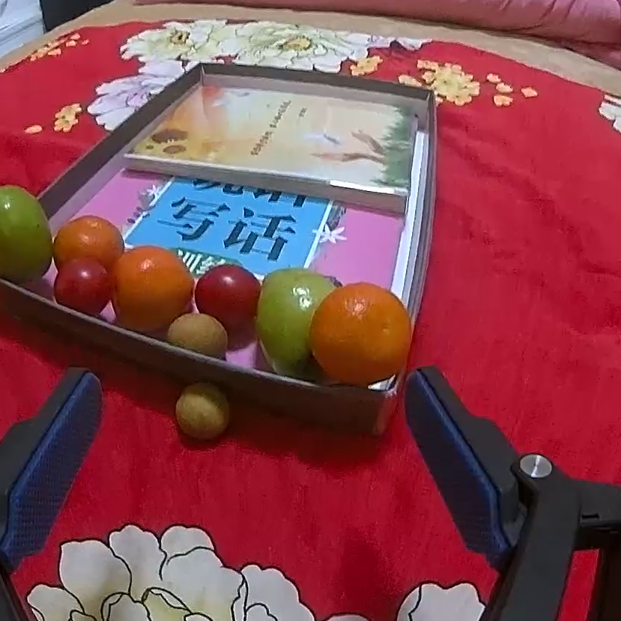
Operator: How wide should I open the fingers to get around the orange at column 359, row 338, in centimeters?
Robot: 3.6 cm
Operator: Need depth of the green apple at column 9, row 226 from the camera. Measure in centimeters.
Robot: 20.3 cm
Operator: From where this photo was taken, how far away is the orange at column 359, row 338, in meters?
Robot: 0.152 m
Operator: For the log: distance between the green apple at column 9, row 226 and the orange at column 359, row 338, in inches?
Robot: 6.7 in
